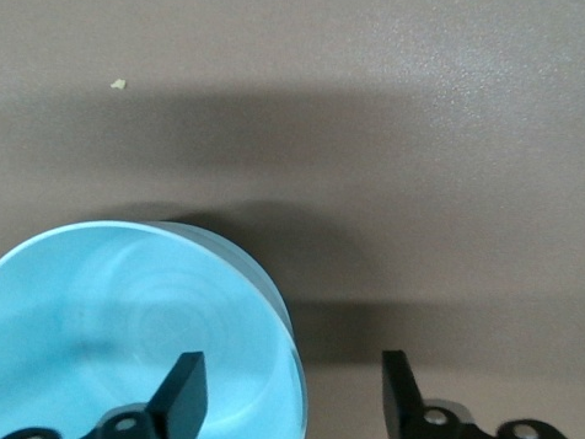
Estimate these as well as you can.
### Measure how much further back point 380,386 is relative to point 196,380. Round it. Say it as you would aloud.
Two inches.

### Which has more distance from the camera: point 124,364 or point 266,16?
Point 124,364.

### how far away is point 514,360 from the camera in this shot
Round it. Say it as you would aloud.
Seven inches.

### So how far is point 79,140 from point 266,16? Round it. Say it as you would aloud.
Four inches.

### Give me the depth of point 79,140. Round it. Say it as you would aloud.
Eight inches.

